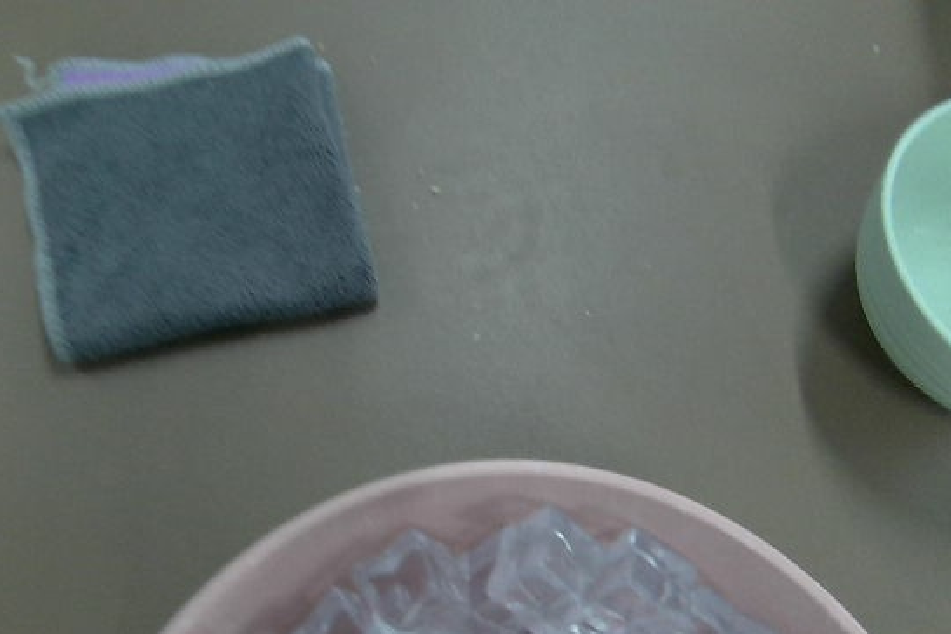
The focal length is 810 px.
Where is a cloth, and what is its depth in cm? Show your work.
Location: (192, 190)
Endpoints: (27, 218), (346, 153)
Span in the image = √((346 − 27)² + (218 − 153)²) = 326 px
Real span ≈ 12.7 cm
Depth = focal length × real span / span in the image = 810 × 12.7 / 326 = 31.6 cm
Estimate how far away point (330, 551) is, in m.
0.197
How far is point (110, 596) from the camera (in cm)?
27.4
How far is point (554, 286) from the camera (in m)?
0.326
